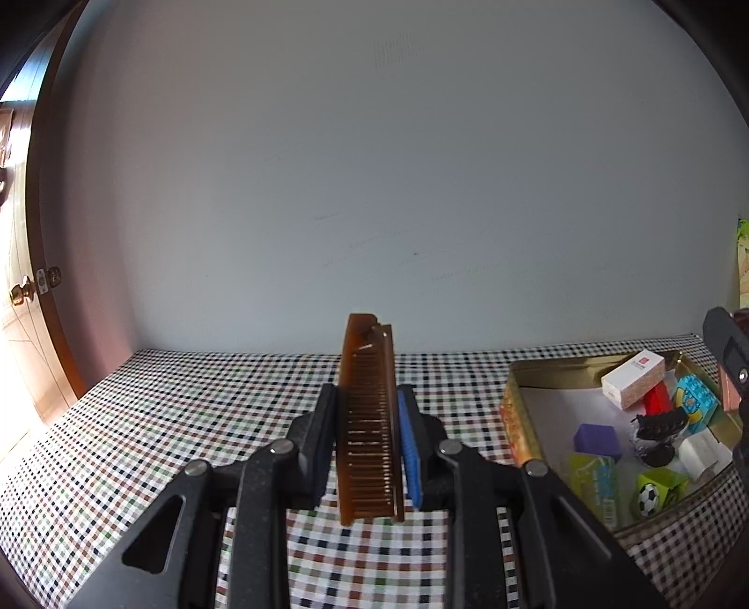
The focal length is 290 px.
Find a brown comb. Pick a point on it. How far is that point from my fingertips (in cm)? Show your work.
Where the fingertips would meet: pixel (365, 394), depth ~ 13.1 cm
Brown comb: pixel (368, 416), depth ~ 10.5 cm
Ahead = object depth - fingertip depth = 10.5 - 13.1 = -2.6 cm
Right of the fingertips ~ 0.1 cm
Down from the fingertips ~ 0.2 cm
Straight-line distance = sqrt(ahead**2 + right**2 + down**2) = sqrt((-2.6)**2 + 0.1**2 + 0.2**2) = 2.6 cm
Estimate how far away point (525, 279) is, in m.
0.324
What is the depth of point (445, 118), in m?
0.261
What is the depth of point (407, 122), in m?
0.270
